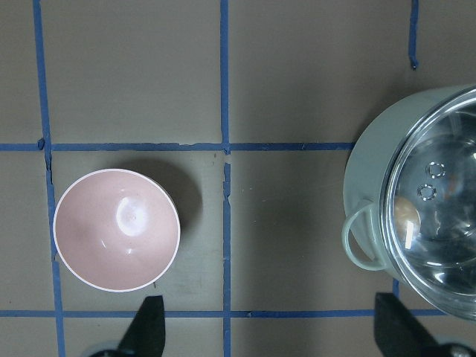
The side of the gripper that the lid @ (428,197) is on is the right.
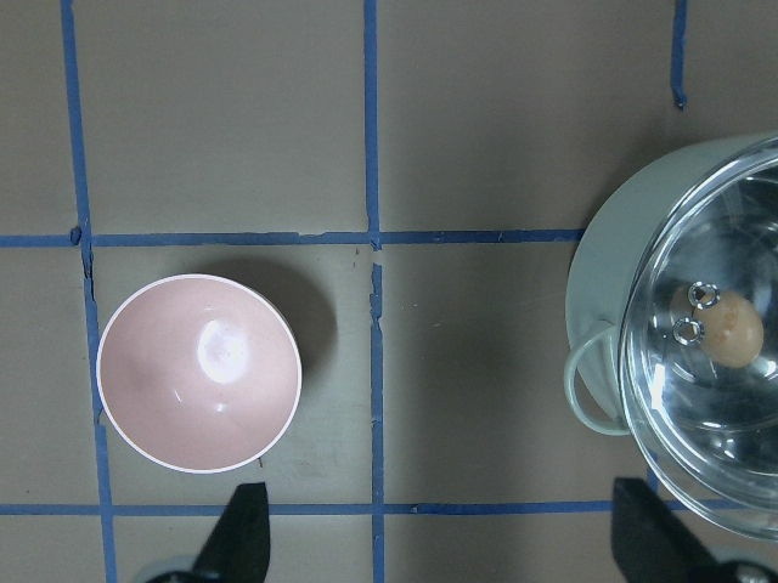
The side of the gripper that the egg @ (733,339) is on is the right.
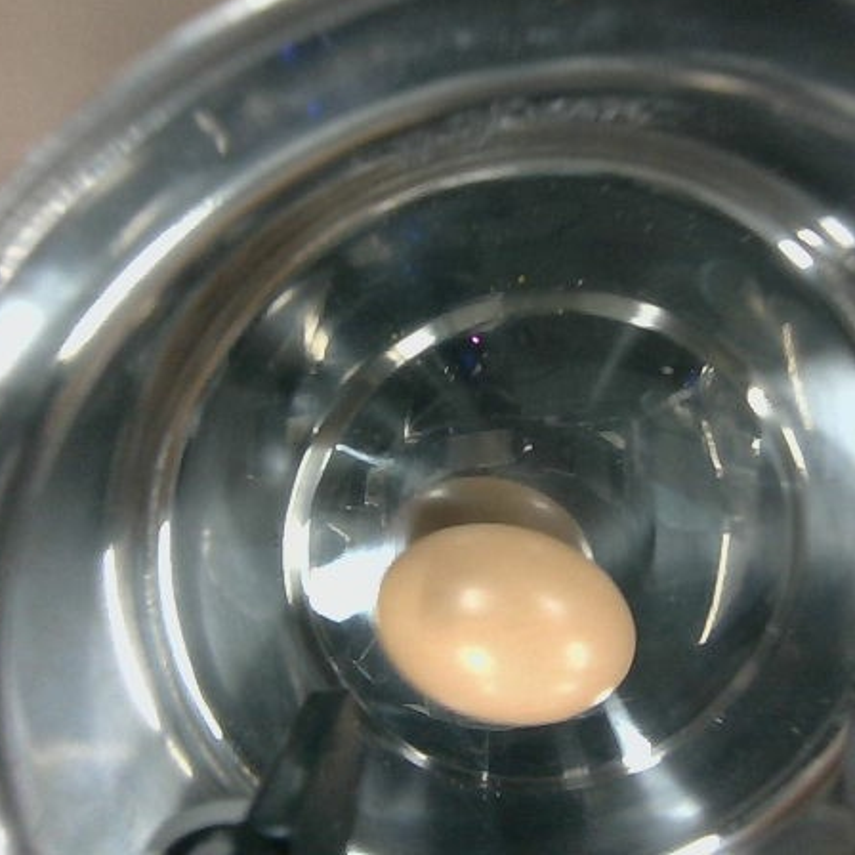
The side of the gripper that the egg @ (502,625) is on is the left.
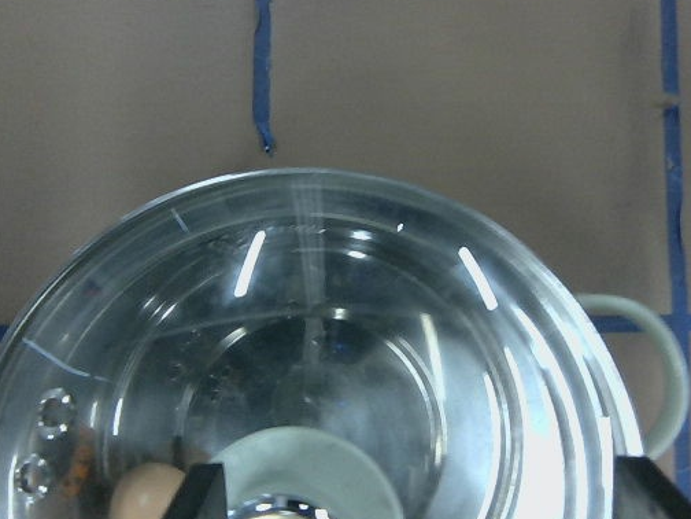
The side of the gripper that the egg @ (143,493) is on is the left.
